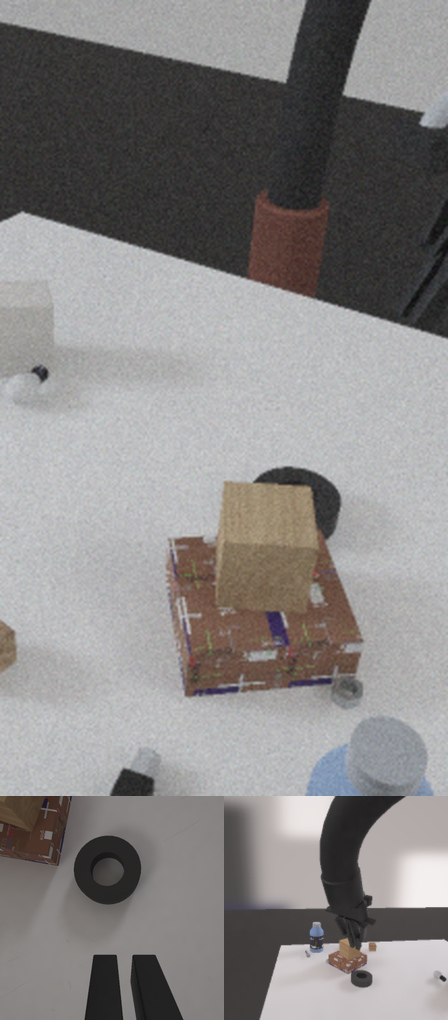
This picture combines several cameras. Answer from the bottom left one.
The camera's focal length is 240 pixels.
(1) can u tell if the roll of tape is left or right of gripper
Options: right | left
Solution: left
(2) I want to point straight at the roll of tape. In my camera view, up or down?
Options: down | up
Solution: up
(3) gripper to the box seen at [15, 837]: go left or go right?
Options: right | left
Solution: left
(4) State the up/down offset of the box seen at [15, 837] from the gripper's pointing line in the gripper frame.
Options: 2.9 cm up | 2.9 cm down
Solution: 2.9 cm up
